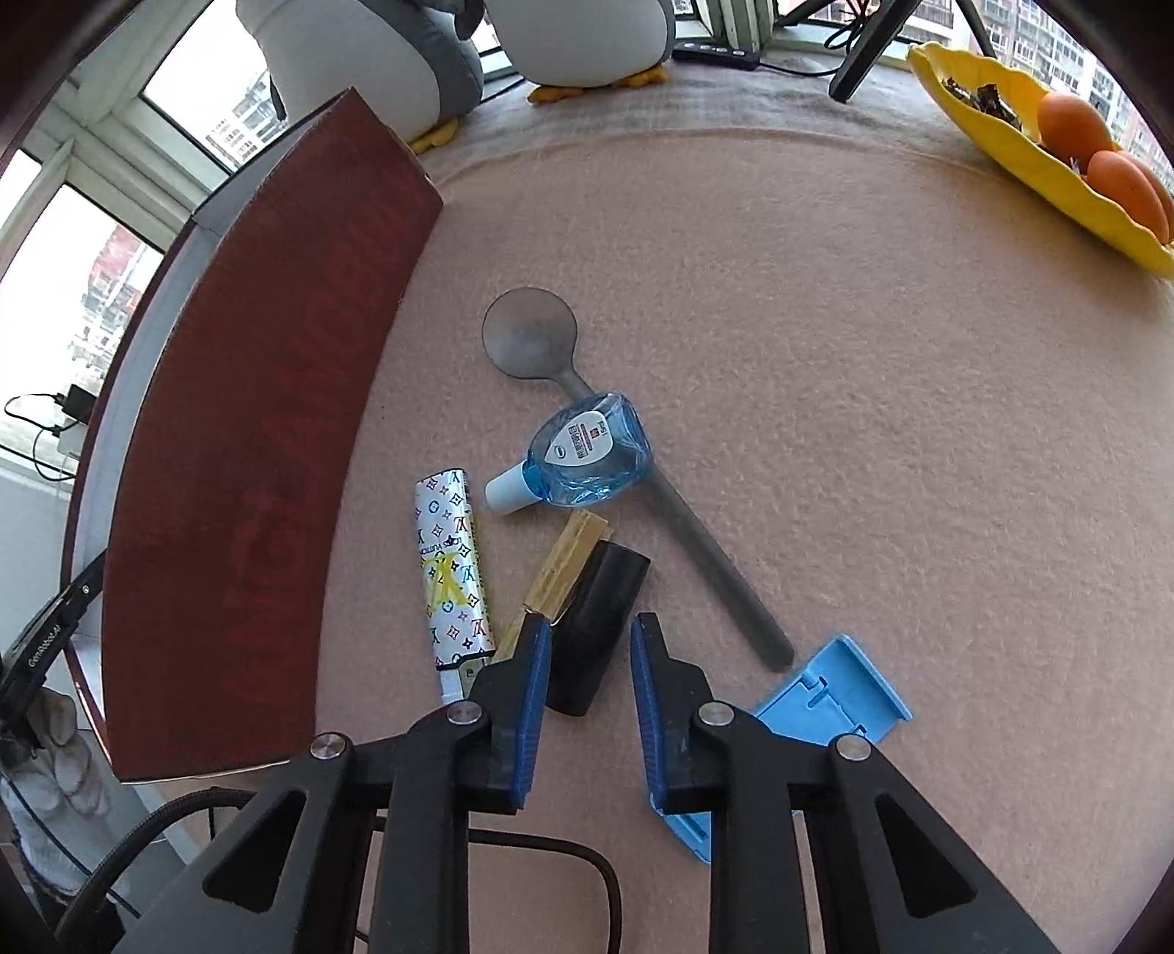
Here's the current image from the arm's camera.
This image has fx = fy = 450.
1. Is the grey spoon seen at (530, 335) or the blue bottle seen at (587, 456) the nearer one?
The blue bottle
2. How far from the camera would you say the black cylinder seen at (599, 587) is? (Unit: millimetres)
128 millimetres
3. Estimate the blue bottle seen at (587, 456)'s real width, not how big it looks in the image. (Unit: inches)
1.1 inches
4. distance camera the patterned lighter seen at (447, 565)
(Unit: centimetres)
14.7 centimetres
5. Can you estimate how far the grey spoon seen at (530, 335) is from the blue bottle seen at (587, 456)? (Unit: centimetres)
6.5 centimetres
